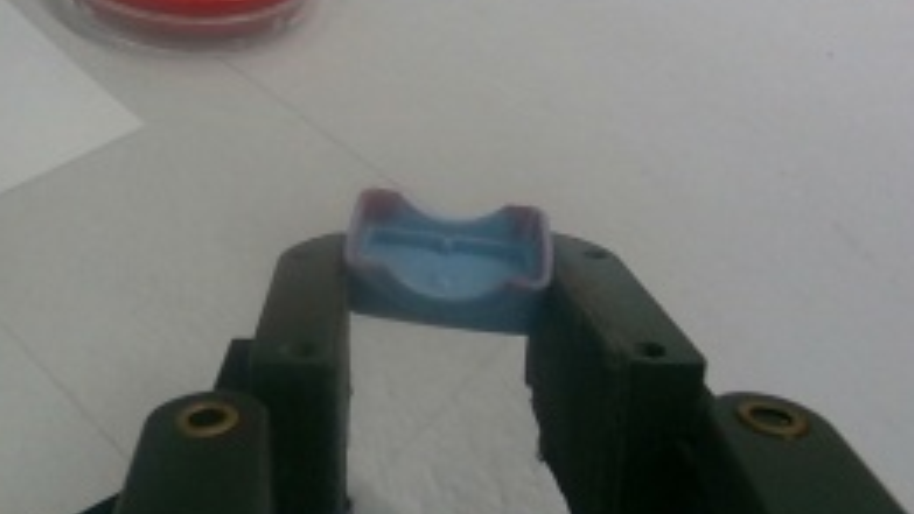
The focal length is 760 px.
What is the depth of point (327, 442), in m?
0.065
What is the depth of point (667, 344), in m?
0.070
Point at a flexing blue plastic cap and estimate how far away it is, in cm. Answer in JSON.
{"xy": [453, 274], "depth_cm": 8.4}
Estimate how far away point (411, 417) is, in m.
0.150
